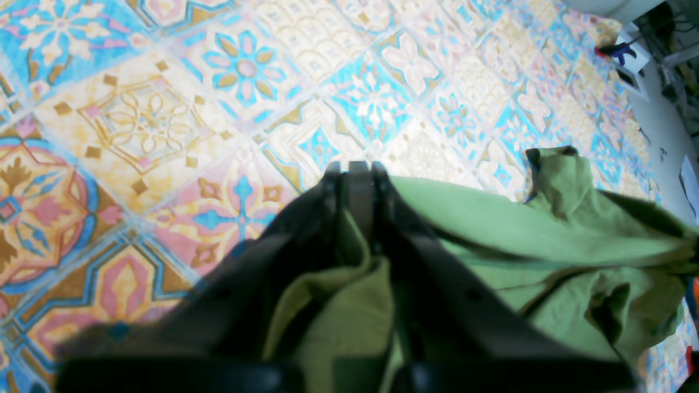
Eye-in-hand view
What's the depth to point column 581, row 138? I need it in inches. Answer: 19.3 inches
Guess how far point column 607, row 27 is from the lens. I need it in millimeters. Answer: 678 millimeters
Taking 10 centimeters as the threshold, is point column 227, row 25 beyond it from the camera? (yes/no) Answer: yes
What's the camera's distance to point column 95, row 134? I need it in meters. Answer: 0.183 meters
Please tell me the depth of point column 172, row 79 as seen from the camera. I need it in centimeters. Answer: 21.4 centimeters
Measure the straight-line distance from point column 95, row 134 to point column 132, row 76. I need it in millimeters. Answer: 49 millimeters
